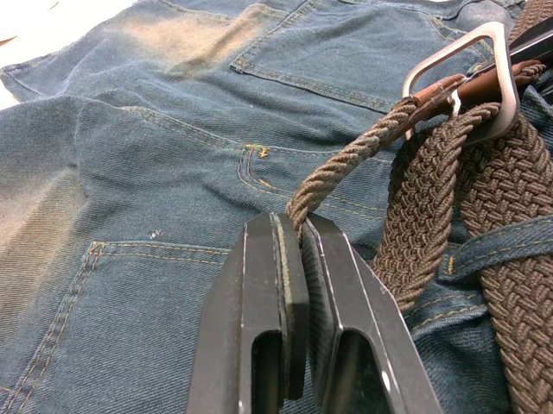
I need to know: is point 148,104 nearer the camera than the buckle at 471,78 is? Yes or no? No.
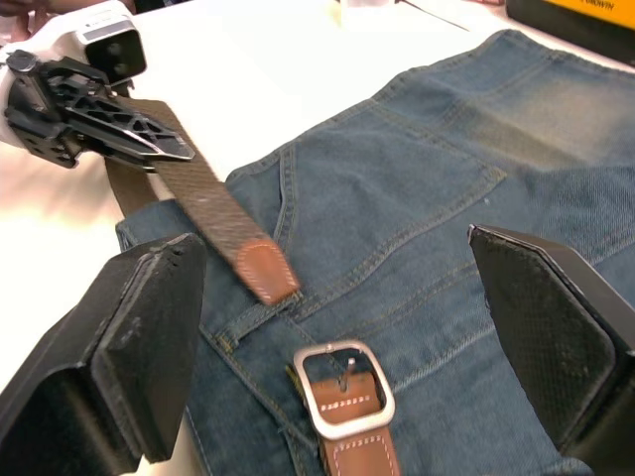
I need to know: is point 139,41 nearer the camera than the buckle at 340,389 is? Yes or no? No.
